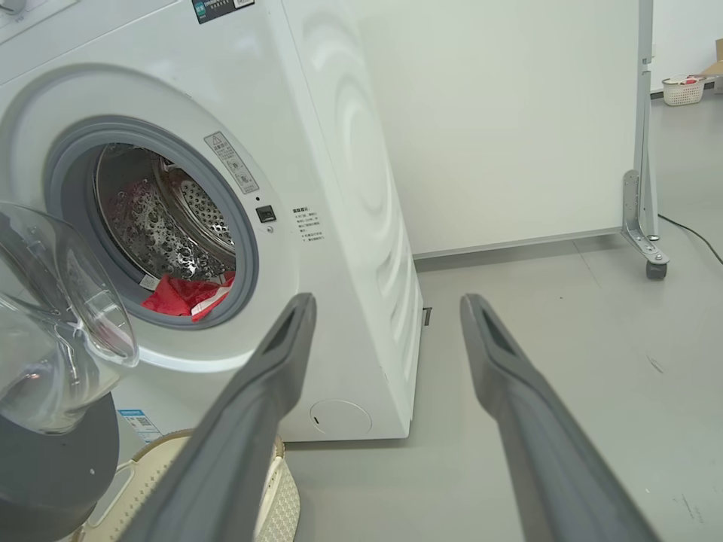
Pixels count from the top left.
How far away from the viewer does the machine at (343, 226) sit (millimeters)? around 443 mm
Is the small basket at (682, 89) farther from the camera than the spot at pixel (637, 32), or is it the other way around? the small basket at (682, 89)
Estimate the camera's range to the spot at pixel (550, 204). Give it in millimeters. around 910 mm
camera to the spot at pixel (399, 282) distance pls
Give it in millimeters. around 676 mm
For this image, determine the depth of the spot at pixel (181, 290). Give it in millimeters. around 609 mm
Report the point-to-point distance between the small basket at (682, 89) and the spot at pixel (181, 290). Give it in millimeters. around 2463 mm
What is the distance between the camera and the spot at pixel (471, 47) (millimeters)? around 785 mm
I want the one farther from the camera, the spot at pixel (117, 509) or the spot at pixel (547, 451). the spot at pixel (117, 509)
